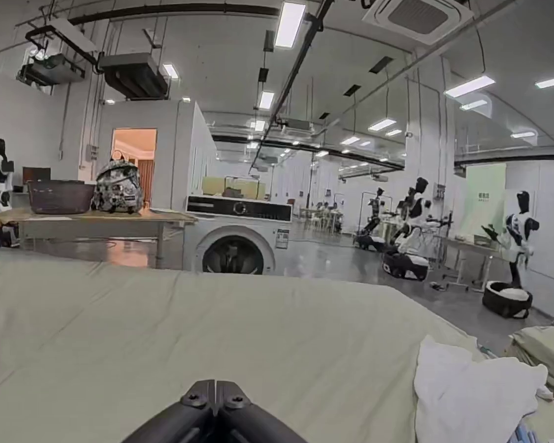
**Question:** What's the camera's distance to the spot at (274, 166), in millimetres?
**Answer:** ~7890 mm

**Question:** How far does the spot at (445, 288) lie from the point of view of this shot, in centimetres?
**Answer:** ~375.9 cm

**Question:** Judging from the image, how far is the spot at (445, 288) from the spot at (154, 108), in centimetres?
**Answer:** ~688.4 cm

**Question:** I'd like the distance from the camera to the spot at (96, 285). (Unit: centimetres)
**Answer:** ~66.3 cm

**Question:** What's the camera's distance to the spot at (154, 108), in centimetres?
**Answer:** ~593.9 cm

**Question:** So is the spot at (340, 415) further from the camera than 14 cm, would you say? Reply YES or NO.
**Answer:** YES

